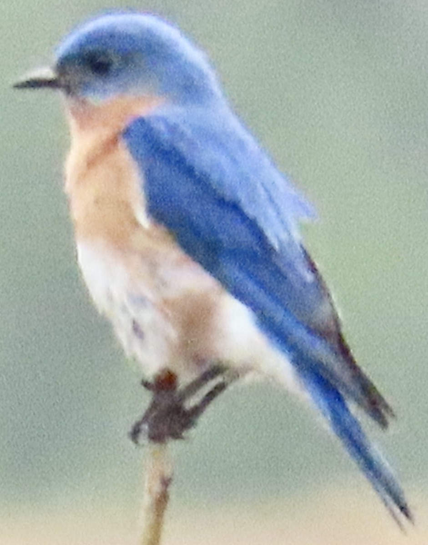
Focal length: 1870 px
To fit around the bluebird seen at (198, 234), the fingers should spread 5.8cm.
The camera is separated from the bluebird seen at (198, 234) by 47.3cm.
